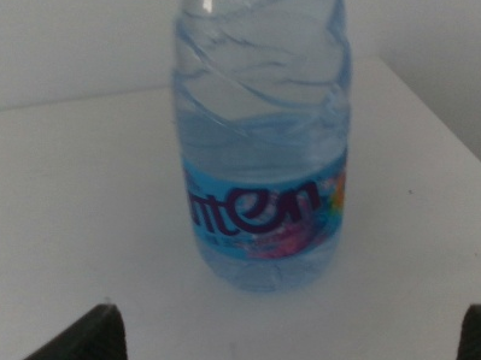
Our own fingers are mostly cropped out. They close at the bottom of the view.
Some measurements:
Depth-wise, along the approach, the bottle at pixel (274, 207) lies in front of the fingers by 7.5 cm.
